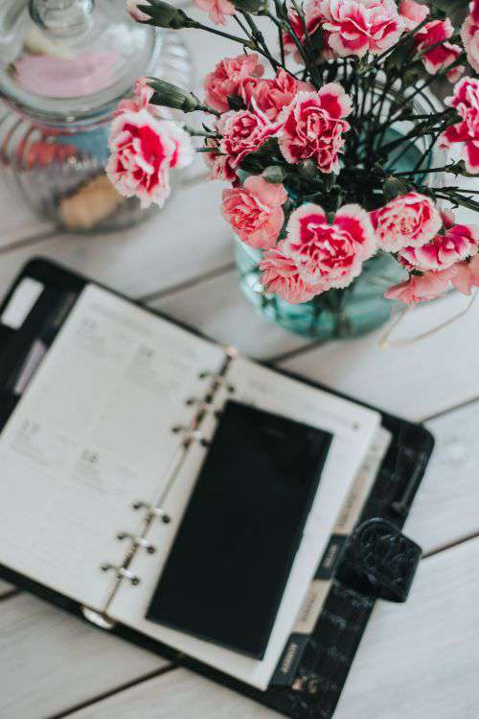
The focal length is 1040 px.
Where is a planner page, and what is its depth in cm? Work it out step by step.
Position in the image: (314, 532)
Endpoints: (188, 653), (326, 394)
Apparent size = √((326 - 188)² + (653 - 394)²) = 293 px
Physical size ≈ 17.6 cm
Distance from the camera = focal length × physical size / apparent size = 1040 × 17.6 / 293 = 62.5 cm
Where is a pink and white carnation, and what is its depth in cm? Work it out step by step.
Position in the image: (146, 155)
Endpoints: (144, 206), (148, 110)
Apparent size = √((148 - 144)² + (206 - 110)²) = 96 px
Physical size ≈ 4.1 cm
Distance from the camera = focal length × physical size / apparent size = 1040 × 4.1 / 96 = 44.4 cm
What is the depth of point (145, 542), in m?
0.61
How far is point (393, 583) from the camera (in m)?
0.59
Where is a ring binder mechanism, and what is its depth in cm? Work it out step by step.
Position in the image: (158, 509)
Endpoints: (97, 624), (231, 348)
Apparent size = √((231 - 97)² + (624 - 348)²) = 307 px
Physical size ≈ 18.3 cm
Distance from the camera = focal length × physical size / apparent size = 1040 × 18.3 / 307 = 62.0 cm
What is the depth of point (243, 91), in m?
0.46
